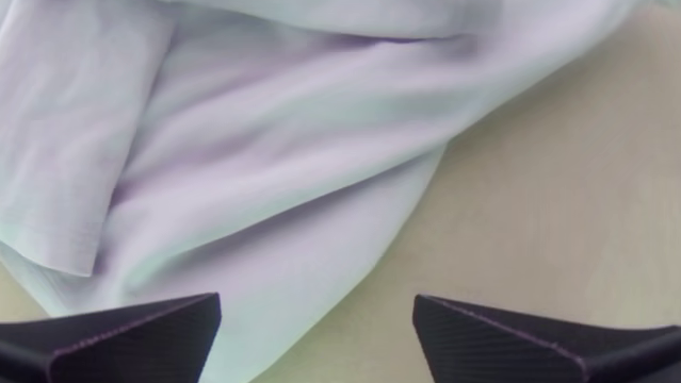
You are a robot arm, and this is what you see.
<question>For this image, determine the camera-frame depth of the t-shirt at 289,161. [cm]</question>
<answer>Depth: 15 centimeters.</answer>
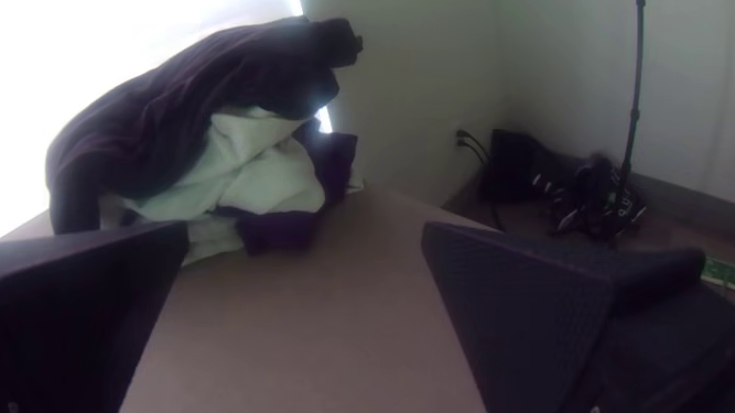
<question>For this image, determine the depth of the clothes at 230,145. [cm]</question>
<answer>Depth: 23 centimeters.</answer>
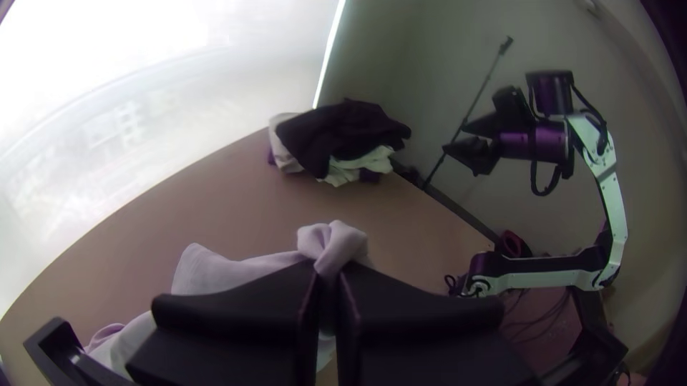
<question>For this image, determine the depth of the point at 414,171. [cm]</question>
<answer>Depth: 194 centimeters.</answer>
